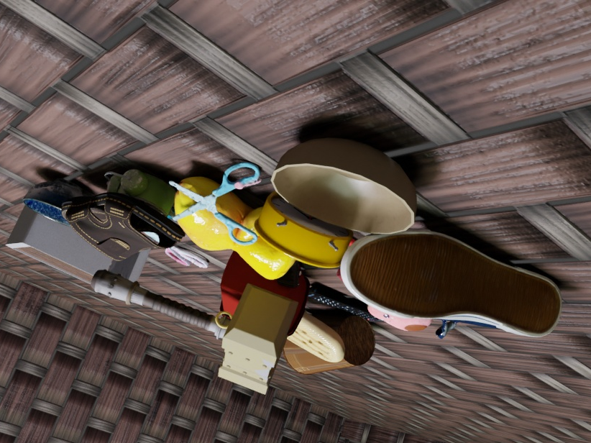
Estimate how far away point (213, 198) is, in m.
0.818
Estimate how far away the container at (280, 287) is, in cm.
116.4
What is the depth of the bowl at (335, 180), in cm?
67.8
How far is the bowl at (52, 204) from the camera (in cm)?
112.4
